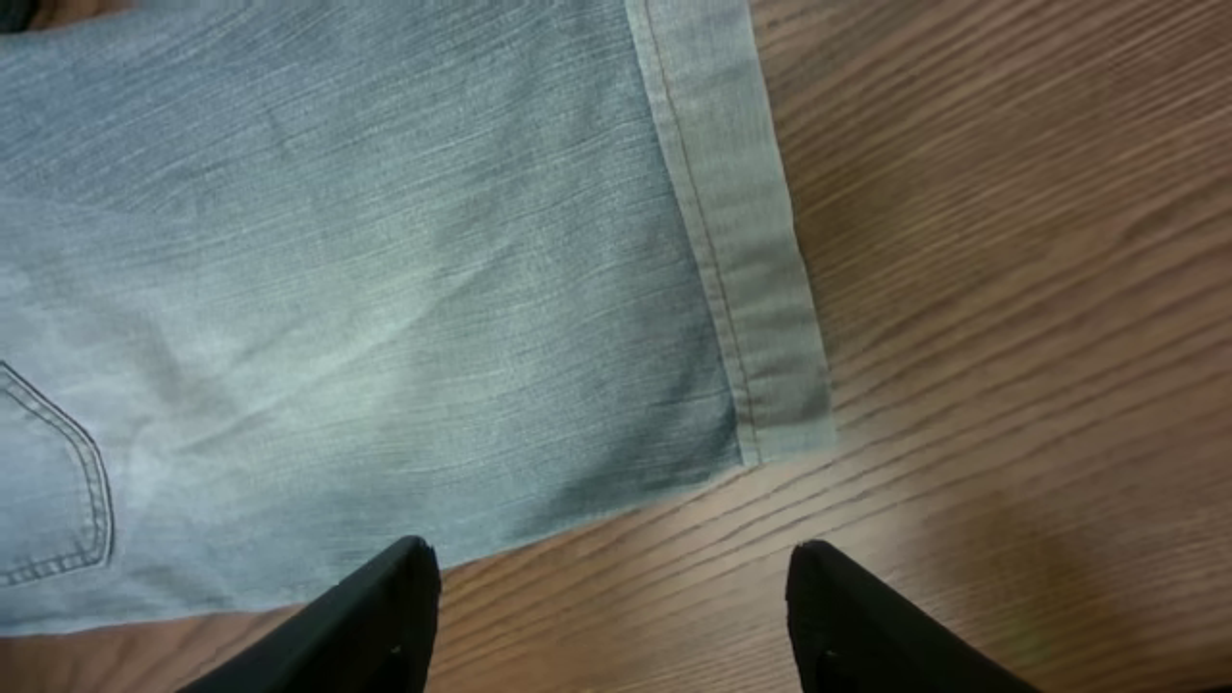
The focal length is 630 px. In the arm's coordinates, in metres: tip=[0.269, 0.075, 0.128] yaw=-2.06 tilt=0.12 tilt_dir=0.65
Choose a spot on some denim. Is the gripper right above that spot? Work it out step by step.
Denim: pixel (409, 305)
Going straight down, the gripper lands at: (654, 297)
Error right in the picture: about -0.093 m
Error up in the picture: about -0.008 m
Picture right, in the arm's axes = (cos(yaw), sin(yaw)) = (cos(-2.06), sin(-2.06)) = (-0.470, -0.883)
Picture up, in the arm's axes = (-sin(yaw), cos(yaw)) = (0.883, -0.470)
Move = error right * picture right + error up * picture up = -0.093 * (-0.470, -0.883) + (-0.008) * (0.883, -0.470) = (0.037, 0.086) m
Goal = tip + move = (0.269, 0.075) + (0.037, 0.086) = (0.306, 0.161) m
Distance to move = sqrt(0.037^2 + 0.086^2) = 0.094 m
Lined up (within 0.02 m)? 0.094 >= 0.02, so no
